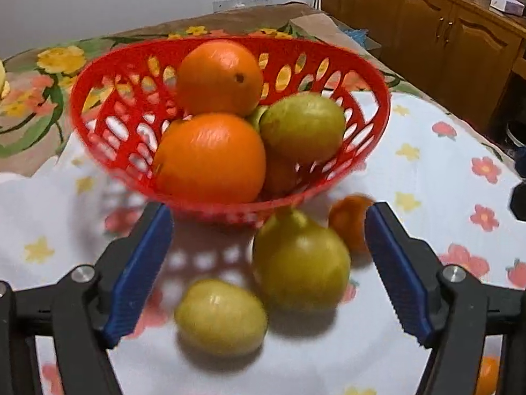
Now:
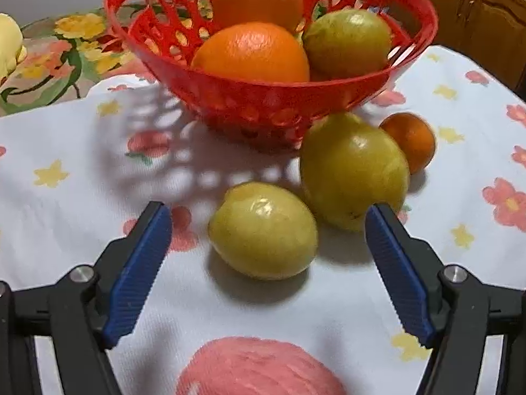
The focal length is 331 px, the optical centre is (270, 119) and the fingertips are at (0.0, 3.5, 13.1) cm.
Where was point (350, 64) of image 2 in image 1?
[305, 151]
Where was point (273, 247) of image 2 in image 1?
[225, 337]
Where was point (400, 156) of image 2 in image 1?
[341, 252]
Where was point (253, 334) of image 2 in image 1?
out of view
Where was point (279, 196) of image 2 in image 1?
[231, 293]
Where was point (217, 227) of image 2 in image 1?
[180, 318]
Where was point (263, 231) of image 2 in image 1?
[216, 326]
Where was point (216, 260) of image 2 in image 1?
[182, 339]
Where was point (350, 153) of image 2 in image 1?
[294, 256]
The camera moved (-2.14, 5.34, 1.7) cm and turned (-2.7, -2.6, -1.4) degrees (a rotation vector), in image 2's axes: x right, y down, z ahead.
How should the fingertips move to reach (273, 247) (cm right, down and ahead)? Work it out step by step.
Same point in image 1: (225, 337)
Lens distortion: too large to triangulate
Depth by eye ≈ 13.9 cm
Right of the camera ≈ 0.1 cm
Down from the camera ≈ 5.7 cm
Offset = (right, down, depth) − fingertips = (0.1, 5.7, 13.9) − (0.0, 3.5, 13.1) = (0.1, 2.2, 0.8) cm
Would the fingertips close on that exact spot? no
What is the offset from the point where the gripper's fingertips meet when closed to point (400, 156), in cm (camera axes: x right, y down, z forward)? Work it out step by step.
Same point in image 1: (341, 252)
Lens distortion: too large to triangulate
Depth by eye ≈ 16.9 cm
Right of the camera ≈ 7.1 cm
Down from the camera ≈ 2.0 cm
Offset = (right, down, depth) − fingertips = (7.1, 2.0, 16.9) − (0.0, 3.5, 13.1) = (7.1, -1.5, 3.8) cm
Would the fingertips close on that exact spot? no
